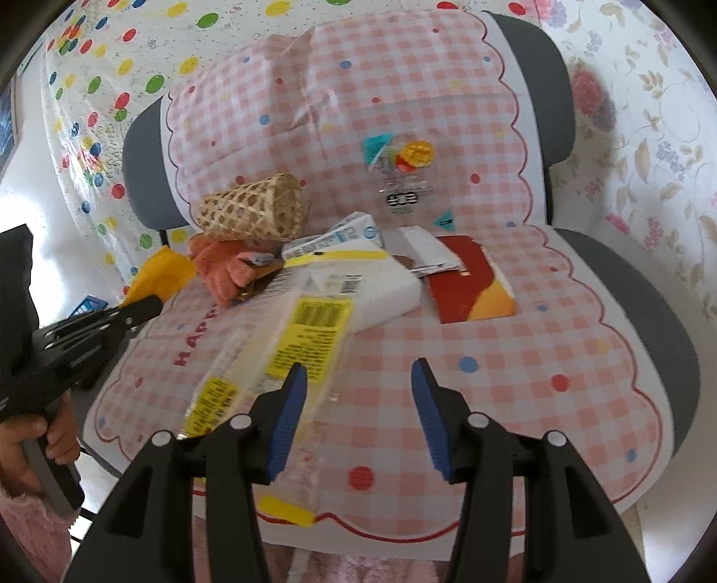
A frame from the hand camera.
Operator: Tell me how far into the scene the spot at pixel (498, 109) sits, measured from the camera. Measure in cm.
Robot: 26.5 centimetres
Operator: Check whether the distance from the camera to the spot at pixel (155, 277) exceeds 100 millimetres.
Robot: yep
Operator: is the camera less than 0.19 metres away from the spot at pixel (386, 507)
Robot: yep
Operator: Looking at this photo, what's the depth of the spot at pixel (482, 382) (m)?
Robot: 0.169 metres
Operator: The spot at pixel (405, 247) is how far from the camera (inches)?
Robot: 11.9 inches
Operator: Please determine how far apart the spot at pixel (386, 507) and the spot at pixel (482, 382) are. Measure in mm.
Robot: 102 millimetres
